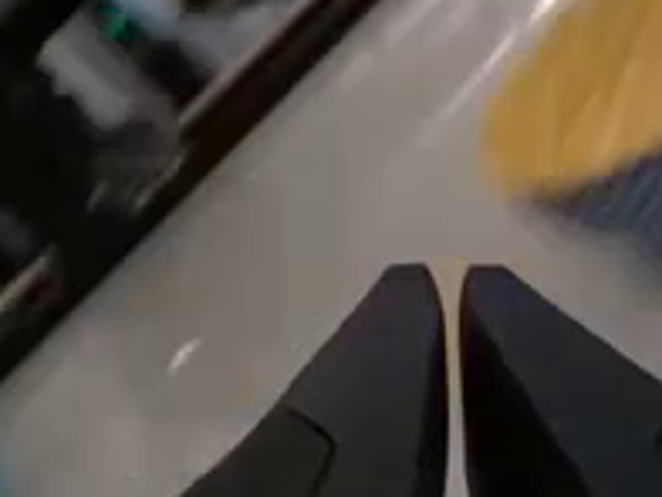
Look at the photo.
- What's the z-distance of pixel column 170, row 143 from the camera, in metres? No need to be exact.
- 0.76 m
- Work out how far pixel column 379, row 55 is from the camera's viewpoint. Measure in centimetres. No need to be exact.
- 67 cm
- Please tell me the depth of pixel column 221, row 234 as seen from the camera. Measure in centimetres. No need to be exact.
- 64 cm
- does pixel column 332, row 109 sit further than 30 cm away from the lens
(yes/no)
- yes
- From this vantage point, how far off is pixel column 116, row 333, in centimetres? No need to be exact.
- 64 cm
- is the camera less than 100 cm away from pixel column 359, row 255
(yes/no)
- yes
